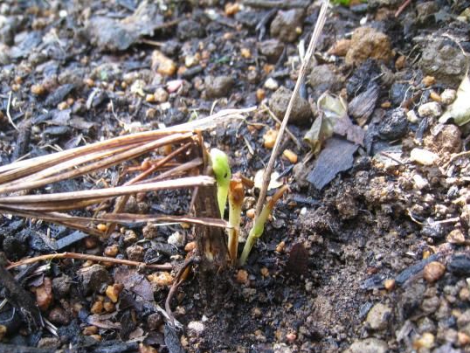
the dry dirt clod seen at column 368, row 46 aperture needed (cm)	2
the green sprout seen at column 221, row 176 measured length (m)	0.02
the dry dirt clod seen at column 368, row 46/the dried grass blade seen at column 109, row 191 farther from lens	dry dirt clod
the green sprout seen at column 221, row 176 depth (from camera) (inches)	9
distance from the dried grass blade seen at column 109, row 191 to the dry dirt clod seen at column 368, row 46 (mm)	147
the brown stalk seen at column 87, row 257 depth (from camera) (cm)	26
